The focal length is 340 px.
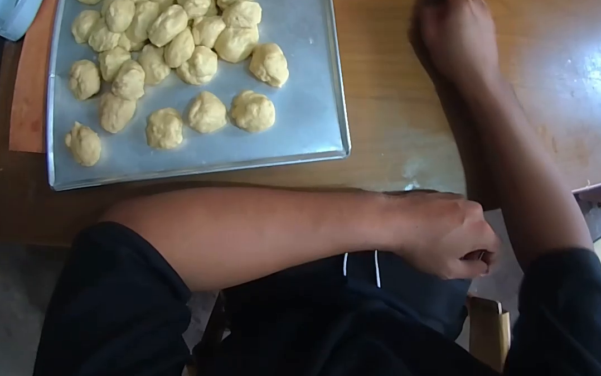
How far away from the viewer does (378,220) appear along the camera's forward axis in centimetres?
29.7

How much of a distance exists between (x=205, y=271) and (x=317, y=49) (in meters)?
0.23

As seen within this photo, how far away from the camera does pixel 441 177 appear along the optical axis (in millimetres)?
363

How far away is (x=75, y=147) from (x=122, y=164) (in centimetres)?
5.2

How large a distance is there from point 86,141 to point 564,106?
0.60 meters

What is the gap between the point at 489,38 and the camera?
0.974ft

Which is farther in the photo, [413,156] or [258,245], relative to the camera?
[413,156]

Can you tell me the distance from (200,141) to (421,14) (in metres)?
0.28

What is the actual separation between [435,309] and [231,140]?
43.1cm

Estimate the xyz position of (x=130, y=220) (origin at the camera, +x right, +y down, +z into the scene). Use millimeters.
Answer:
(-145, 31, 264)

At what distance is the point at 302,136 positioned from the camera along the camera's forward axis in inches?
12.63

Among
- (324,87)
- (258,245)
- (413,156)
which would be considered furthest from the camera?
(413,156)

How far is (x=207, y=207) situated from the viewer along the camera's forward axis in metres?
0.28

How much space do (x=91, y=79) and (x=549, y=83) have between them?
0.57 meters

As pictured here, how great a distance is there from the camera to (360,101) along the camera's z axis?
13.91 inches

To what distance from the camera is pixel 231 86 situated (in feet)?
1.03

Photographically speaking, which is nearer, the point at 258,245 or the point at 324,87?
the point at 258,245

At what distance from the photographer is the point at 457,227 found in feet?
0.95

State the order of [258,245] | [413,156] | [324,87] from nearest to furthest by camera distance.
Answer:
1. [258,245]
2. [324,87]
3. [413,156]

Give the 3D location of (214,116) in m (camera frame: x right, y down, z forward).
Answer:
(-0.079, -0.062, 0.299)

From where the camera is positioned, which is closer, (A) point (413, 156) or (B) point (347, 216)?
(B) point (347, 216)

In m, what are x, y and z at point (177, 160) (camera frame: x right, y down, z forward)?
(-0.119, -0.023, 0.315)

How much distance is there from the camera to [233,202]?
28.8 centimetres
